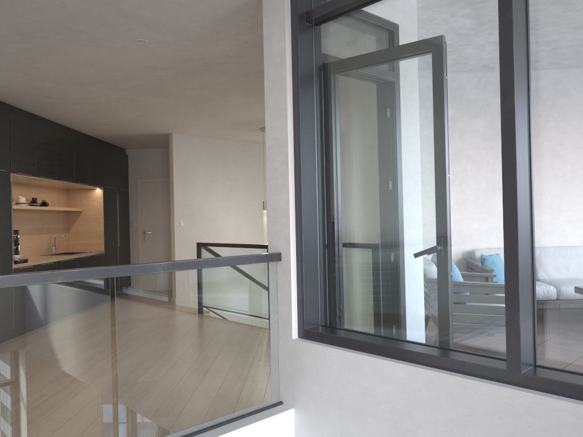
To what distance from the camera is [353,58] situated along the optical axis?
2.78 m

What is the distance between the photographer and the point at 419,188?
2492 mm

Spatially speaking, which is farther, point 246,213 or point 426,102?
point 246,213

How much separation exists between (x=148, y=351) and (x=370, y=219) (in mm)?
1311

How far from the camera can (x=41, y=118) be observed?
21.4ft

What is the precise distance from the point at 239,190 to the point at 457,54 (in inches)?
264

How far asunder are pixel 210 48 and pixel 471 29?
238 centimetres

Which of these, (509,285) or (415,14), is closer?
(509,285)

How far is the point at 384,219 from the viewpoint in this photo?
2.65 metres

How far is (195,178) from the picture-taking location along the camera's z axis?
8218 millimetres

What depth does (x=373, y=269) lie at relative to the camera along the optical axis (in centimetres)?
271

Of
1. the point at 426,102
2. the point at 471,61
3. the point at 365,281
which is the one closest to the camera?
the point at 471,61

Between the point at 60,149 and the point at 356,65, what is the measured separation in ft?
17.8

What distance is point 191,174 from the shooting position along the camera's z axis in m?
8.16

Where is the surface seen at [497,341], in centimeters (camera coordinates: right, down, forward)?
(90, 54, 222)

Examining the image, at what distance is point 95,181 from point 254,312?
19.9 ft

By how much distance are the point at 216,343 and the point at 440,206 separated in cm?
136

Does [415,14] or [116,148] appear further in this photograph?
[116,148]

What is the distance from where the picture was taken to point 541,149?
2073 millimetres

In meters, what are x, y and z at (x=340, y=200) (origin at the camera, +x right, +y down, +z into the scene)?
(0.28, -0.11, 2.87)

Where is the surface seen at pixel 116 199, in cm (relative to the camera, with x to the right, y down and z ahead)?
(-309, -34, 893)

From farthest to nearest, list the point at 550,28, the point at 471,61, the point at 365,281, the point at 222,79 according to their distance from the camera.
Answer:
the point at 222,79 → the point at 365,281 → the point at 471,61 → the point at 550,28

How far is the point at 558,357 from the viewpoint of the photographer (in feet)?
6.68
